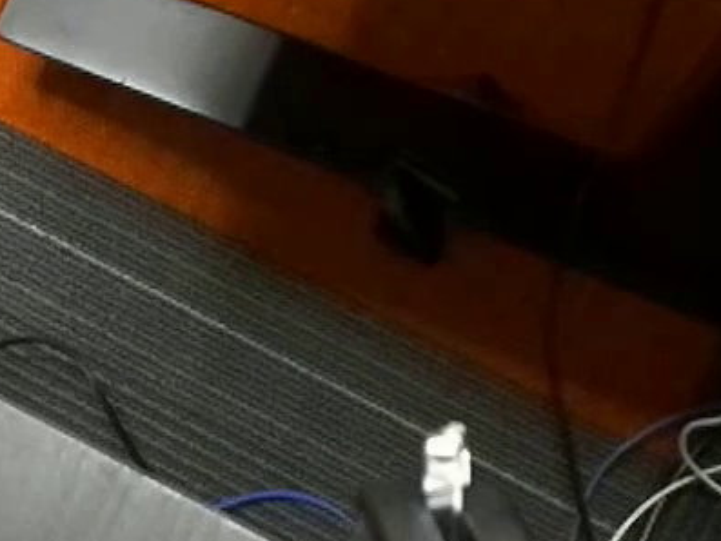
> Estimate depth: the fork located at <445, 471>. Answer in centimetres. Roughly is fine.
17cm.
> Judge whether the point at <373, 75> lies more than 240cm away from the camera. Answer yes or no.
No.
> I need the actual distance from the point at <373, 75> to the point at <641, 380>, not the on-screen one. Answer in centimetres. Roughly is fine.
31cm.
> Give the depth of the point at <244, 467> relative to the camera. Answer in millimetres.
1023mm.
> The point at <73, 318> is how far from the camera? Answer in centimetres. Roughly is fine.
105cm.
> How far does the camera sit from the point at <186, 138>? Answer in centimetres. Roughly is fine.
109cm.
